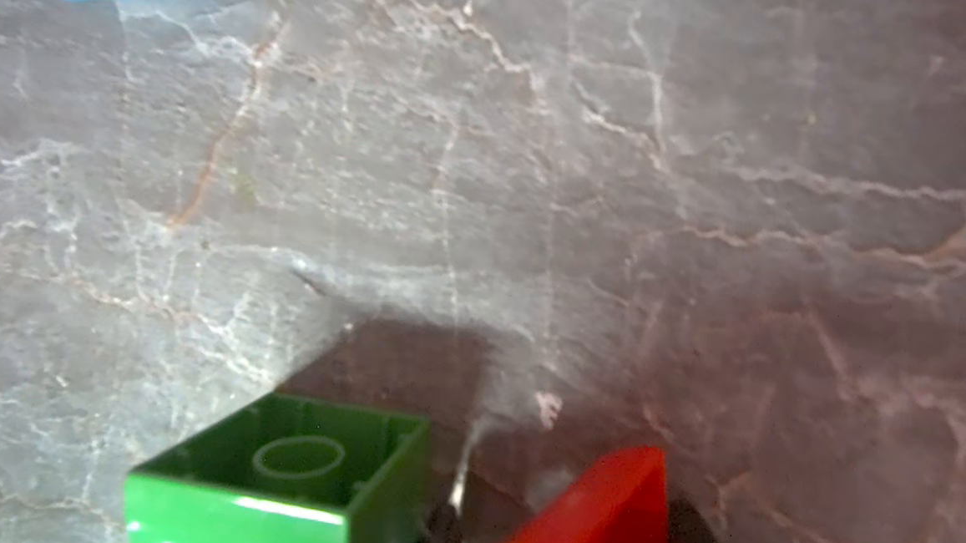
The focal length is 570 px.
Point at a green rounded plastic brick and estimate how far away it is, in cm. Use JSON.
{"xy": [273, 514], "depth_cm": 7.3}
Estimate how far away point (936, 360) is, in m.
0.09
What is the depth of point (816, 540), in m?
0.09
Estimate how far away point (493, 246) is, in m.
0.10
